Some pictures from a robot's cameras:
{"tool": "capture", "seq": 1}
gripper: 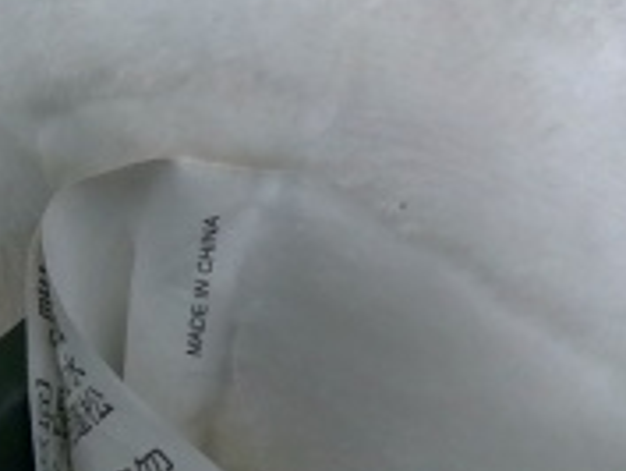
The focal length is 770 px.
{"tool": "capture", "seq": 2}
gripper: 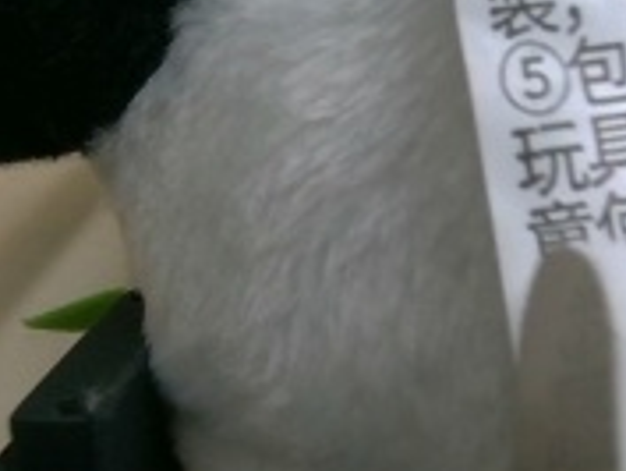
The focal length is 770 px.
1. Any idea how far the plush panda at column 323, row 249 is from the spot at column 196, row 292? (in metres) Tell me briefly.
Approximately 0.015 m.
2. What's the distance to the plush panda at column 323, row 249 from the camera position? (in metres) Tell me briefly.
Depth: 0.077 m.
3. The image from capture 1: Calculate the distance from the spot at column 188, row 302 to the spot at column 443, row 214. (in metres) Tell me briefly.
It's about 0.022 m.
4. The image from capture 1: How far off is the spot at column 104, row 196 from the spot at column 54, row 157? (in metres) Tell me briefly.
Around 0.010 m.
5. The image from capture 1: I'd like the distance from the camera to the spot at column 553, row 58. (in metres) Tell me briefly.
0.064 m, roughly.
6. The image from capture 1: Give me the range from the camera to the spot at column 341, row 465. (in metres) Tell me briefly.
It's about 0.063 m away.
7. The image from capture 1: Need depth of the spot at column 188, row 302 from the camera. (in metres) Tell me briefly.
About 0.065 m.
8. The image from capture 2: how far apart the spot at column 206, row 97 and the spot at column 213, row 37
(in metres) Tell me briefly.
They're about 0.007 m apart.
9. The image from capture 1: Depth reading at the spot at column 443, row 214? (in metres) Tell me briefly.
Depth: 0.060 m.
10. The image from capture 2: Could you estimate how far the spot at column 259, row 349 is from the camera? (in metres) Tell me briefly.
That's 0.080 m.
